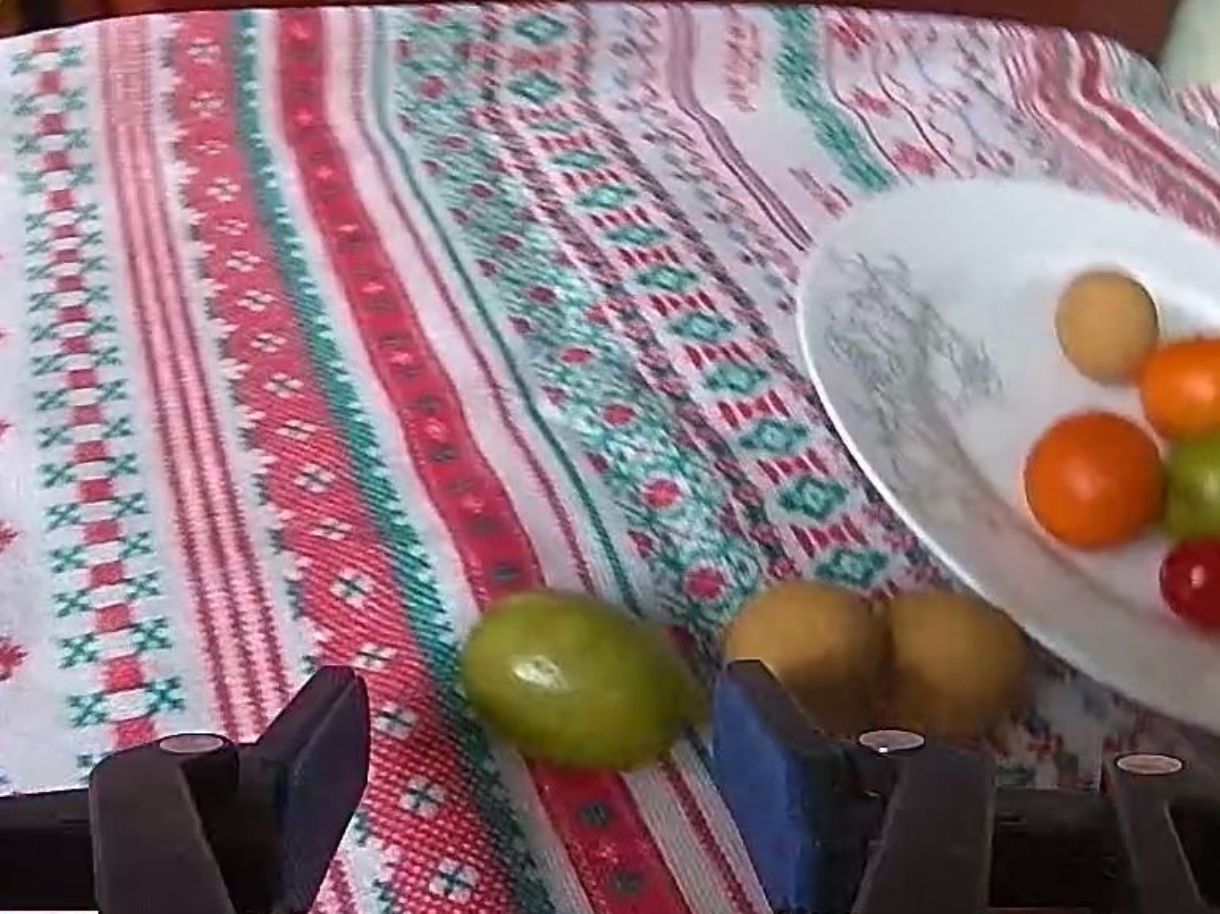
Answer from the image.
- Which side of the green oval fruit at (x=566, y=675) needs a block so the tan round fruit at (x=823, y=640) can't slide sideways into it, left or right, from the camera's view?
- right
- Filling the blank in 'the green oval fruit at (x=566, y=675) is to the ___ of the tan round fruit at (x=823, y=640)', which word makes it true, left or right?
- left
- Could the gripper sweep through the whole right half of the photo and hit the white plate at (x=927, y=297)?
- yes
- Viewed in portrait after an anticlockwise quarter-turn, does the white plate at (x=927, y=297) lie toward the top or bottom?
- top
